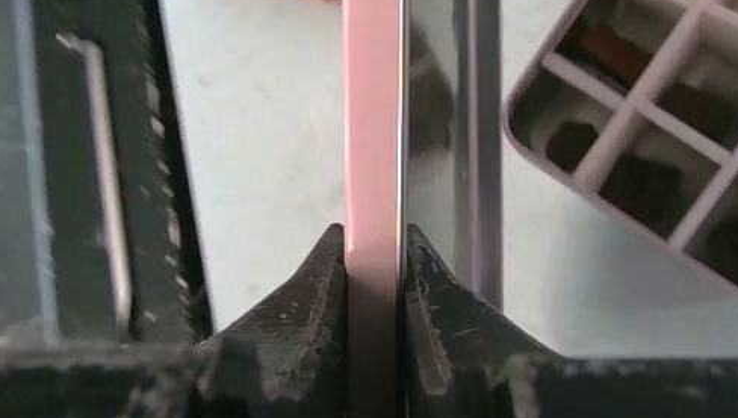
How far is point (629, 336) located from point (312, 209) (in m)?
0.188

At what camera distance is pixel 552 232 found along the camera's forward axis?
326 mm

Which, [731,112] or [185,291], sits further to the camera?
[185,291]

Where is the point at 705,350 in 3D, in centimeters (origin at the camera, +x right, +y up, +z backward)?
(15.0, -6.3, -29.1)

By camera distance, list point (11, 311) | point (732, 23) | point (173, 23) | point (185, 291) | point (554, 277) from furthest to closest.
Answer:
point (11, 311)
point (173, 23)
point (185, 291)
point (554, 277)
point (732, 23)

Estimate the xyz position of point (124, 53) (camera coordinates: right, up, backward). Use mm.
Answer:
(-183, 116, -482)

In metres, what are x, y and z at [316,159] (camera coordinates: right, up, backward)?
(-0.032, 0.030, -0.395)

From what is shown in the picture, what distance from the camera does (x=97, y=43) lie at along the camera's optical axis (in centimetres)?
49.6

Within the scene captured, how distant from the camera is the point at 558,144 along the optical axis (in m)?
0.299

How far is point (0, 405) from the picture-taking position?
34mm

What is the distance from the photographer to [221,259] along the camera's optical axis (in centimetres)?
41.9

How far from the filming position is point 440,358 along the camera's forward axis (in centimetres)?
7.7

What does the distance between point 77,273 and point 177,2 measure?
20.7cm

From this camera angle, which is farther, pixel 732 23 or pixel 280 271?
pixel 280 271

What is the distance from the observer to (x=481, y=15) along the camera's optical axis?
0.252m

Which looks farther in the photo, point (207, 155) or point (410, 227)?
point (207, 155)

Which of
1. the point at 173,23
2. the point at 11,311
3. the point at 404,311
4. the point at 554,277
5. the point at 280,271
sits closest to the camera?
the point at 404,311

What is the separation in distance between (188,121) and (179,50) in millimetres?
55

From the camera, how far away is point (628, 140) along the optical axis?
0.272 m

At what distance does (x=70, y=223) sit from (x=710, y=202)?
42.0 cm

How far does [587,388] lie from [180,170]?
438 mm

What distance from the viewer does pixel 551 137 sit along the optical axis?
0.301 metres

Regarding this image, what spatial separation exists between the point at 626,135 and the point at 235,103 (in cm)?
25.6
